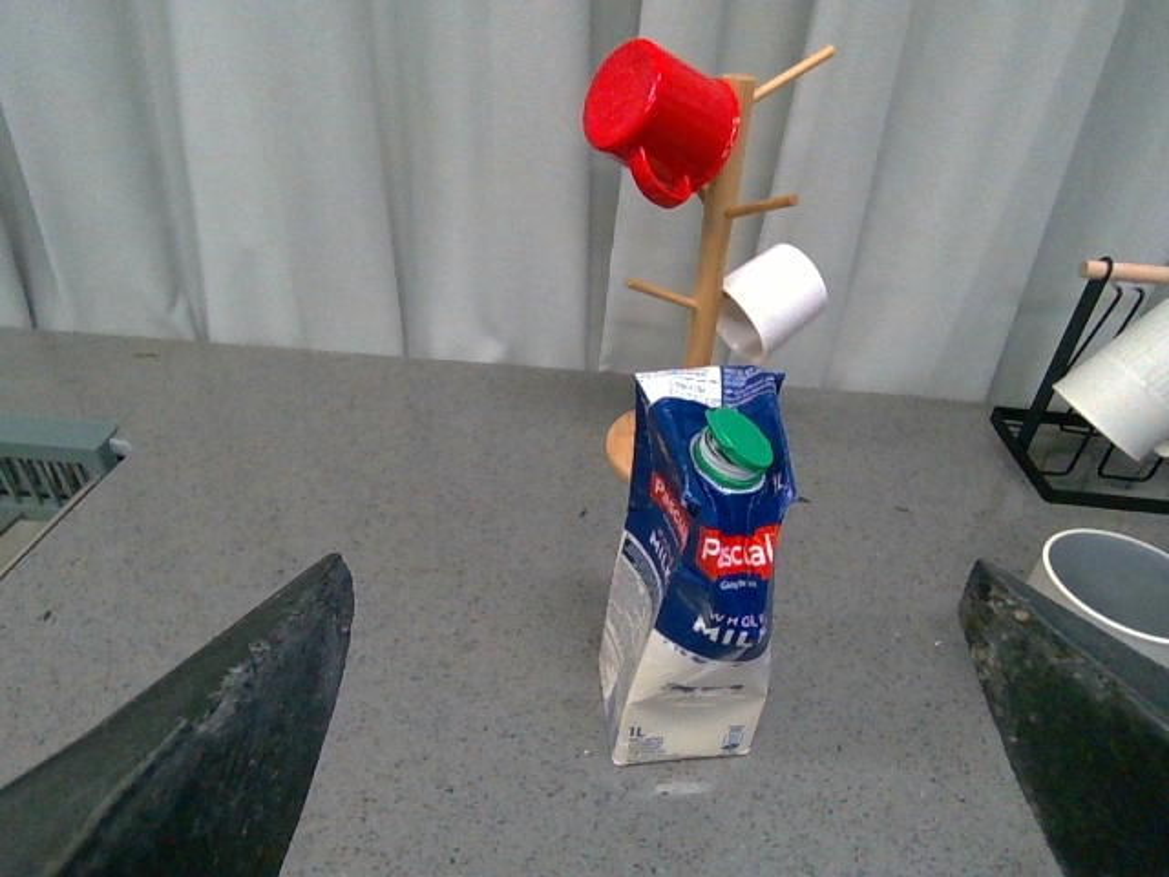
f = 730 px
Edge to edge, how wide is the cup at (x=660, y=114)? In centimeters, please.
~9.2 centimeters.
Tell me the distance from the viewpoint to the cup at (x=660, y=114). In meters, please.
~0.409 meters.
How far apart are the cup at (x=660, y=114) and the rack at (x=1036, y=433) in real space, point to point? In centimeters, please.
~48.7 centimeters.
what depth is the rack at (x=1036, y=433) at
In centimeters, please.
~66.8 centimeters.
